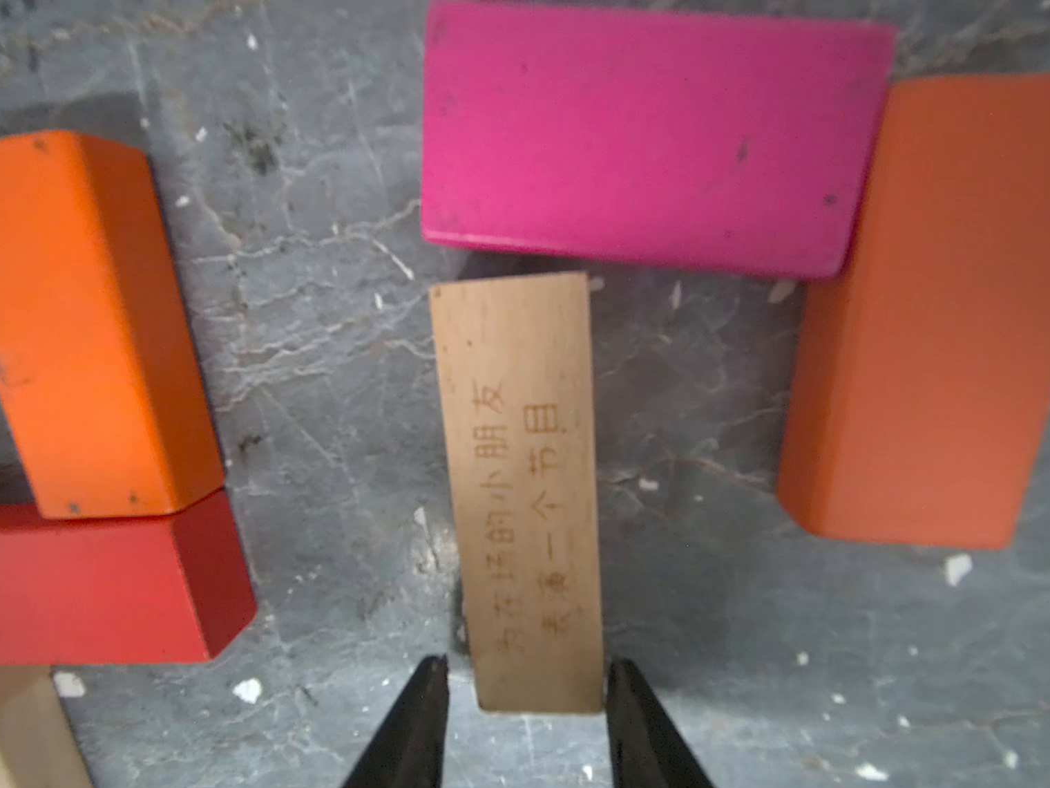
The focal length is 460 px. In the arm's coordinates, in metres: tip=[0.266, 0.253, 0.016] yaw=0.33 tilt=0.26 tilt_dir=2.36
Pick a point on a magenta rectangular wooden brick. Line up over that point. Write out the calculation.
Magenta rectangular wooden brick: pixel (628, 136)
Going straight down, the gripper lands at: (536, 680)
Offset right in the image: about 0.014 m
Offset up in the image: about 0.093 m
Image right, in the arm's axes = (cos(yaw), sin(yaw)) = (cos(0.33), sin(0.33)) = (0.946, 0.324)
Image up, in the arm's axes = (-sin(yaw), cos(yaw)) = (-0.324, 0.946)
Move = offset right * image right + offset up * image up = 0.014 * (0.946, 0.324) + 0.093 * (-0.324, 0.946) = (-0.017, 0.093) m
Target = tip + move = (0.266, 0.253) + (-0.017, 0.093) = (0.249, 0.346) m
Distance to move = sqrt((-0.017)^2 + 0.093^2) = 0.095 m
Lined up before moving (within 0.02 m)? 0.095 >= 0.02, so no
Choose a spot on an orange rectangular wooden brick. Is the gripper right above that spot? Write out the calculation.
Orange rectangular wooden brick: pixel (43, 202)
Going straight down, the gripper lands at: (536, 680)
Offset right in the image: about -0.081 m
Offset up in the image: about 0.085 m
Image right, in the arm's axes = (cos(yaw), sin(yaw)) = (cos(0.33), sin(0.33)) = (0.946, 0.324)
Image up, in the arm's axes = (-sin(yaw), cos(yaw)) = (-0.324, 0.946)
Move = offset right * image right + offset up * image up = -0.081 * (0.946, 0.324) + 0.085 * (-0.324, 0.946) = (-0.104, 0.054) m
Target = tip + move = (0.266, 0.253) + (-0.104, 0.054) = (0.162, 0.307) m
Distance to move = sqrt((-0.104)^2 + 0.054^2) = 0.117 m
Lined up (within 0.02 m)? 0.117 >= 0.02, so no
